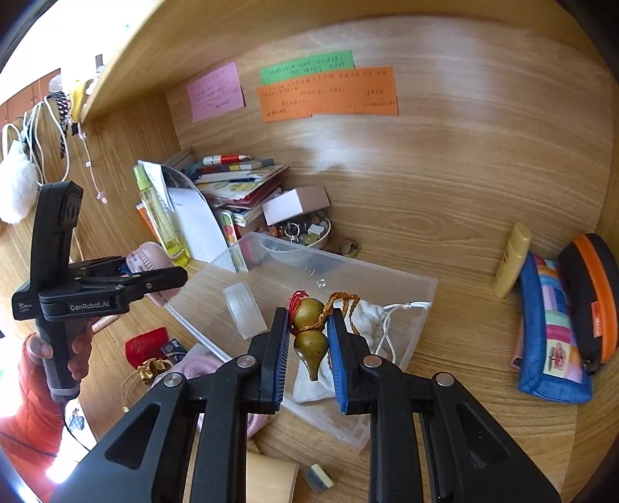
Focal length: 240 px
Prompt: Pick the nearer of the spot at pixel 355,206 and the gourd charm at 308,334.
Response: The gourd charm at 308,334 is closer.

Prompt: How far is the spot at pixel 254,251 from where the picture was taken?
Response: 35.8 cm.

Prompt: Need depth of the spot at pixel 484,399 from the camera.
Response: Around 15.9 cm.

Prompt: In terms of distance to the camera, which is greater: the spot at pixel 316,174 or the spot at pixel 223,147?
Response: the spot at pixel 223,147

